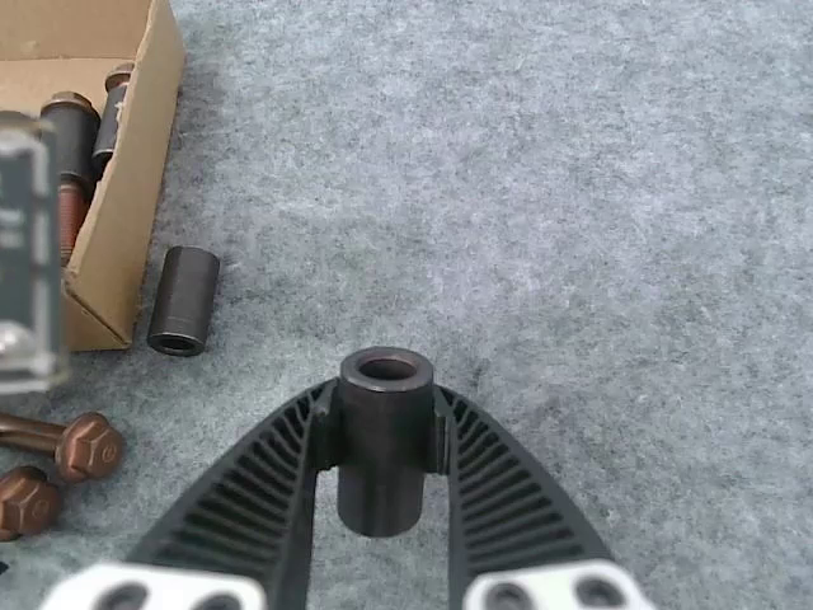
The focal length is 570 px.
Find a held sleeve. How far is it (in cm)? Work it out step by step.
Position in the image: (382, 444)
Edges: (381, 347), (381, 536)
Size in pixels = 536 − 347 = 189 px
True size ≈ 4.2 cm
Depth = focal length × true size / size in pixels = 570 × 4.2 / 189 = 12.7 cm
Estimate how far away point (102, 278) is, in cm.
19.7
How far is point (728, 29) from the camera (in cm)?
34.0
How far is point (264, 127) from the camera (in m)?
0.277
